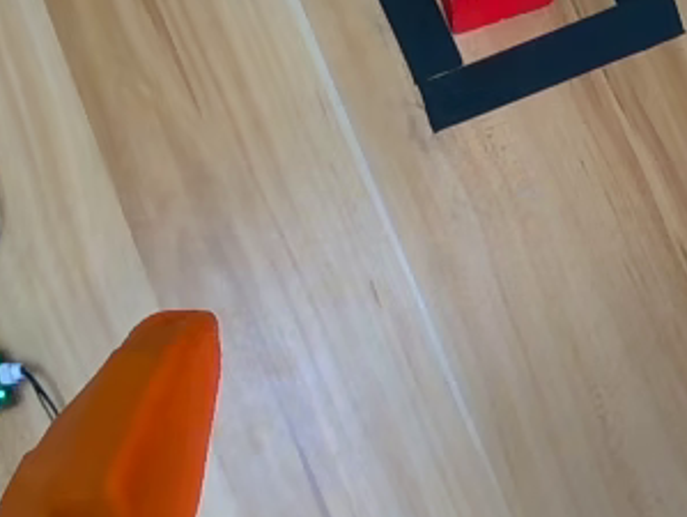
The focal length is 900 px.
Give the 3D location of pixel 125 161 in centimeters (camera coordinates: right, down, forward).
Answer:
(-8.1, -3.6, 35.2)

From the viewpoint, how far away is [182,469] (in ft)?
0.41

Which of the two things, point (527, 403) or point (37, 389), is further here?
point (37, 389)

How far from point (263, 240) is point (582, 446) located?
140mm

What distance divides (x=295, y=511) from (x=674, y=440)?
0.14 meters

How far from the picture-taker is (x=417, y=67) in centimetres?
34.2

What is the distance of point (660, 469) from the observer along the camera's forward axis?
31.1 cm

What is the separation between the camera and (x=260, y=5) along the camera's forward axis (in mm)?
353

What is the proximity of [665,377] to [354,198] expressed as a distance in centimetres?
13.1

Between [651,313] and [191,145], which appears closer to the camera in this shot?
[651,313]

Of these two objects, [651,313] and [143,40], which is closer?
[651,313]

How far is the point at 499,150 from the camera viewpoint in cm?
33.3

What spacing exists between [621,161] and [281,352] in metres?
0.14

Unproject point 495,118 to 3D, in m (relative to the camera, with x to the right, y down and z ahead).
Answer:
(0.057, -0.052, 0.335)

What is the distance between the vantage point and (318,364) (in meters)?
0.33

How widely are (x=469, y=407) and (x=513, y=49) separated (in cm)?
13.5

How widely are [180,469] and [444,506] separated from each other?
21.3 centimetres

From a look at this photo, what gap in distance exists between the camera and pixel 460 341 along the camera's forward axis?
327 mm

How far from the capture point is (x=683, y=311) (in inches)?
12.48

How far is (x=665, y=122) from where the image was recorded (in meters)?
0.33

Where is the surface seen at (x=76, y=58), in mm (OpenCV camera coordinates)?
(-101, -76, 360)
